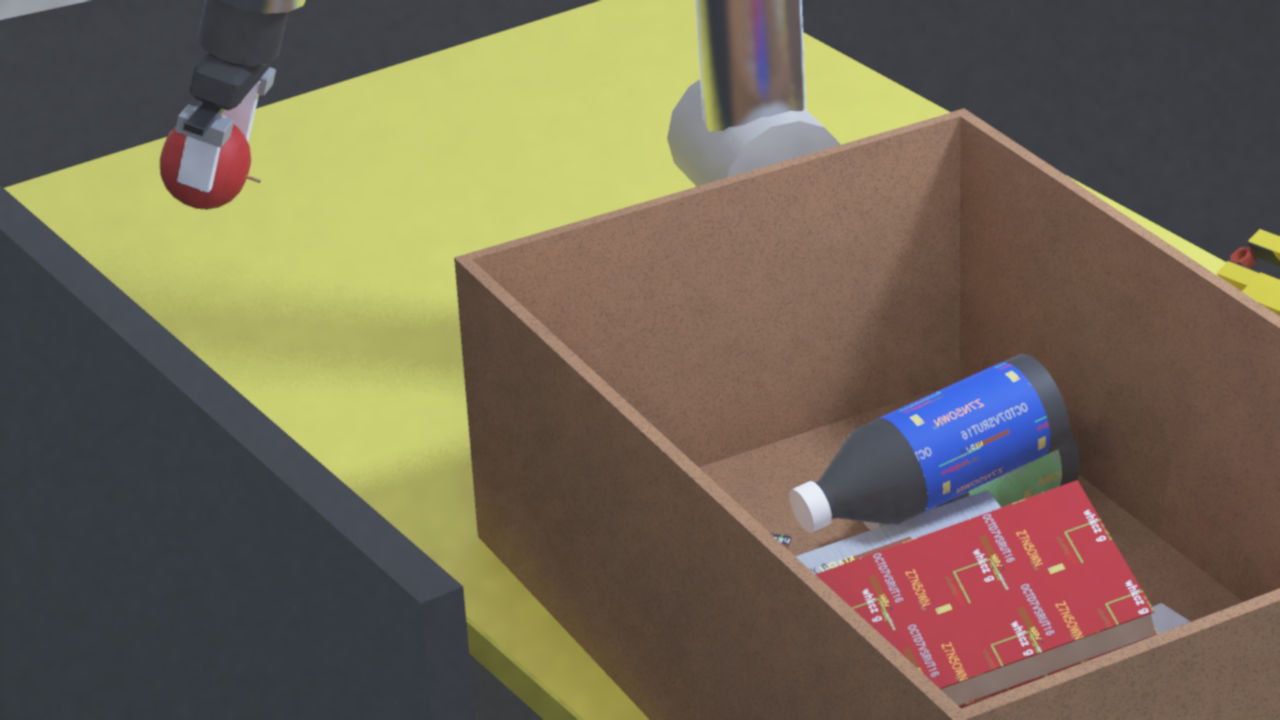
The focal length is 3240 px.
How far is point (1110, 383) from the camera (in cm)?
219.7
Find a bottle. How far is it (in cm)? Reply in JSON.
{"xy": [939, 447], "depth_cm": 204.9}
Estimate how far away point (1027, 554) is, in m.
1.97
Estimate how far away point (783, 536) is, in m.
2.22
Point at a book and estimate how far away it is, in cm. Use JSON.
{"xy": [1001, 595], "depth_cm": 194.3}
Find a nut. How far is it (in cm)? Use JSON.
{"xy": [1244, 256], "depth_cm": 231.0}
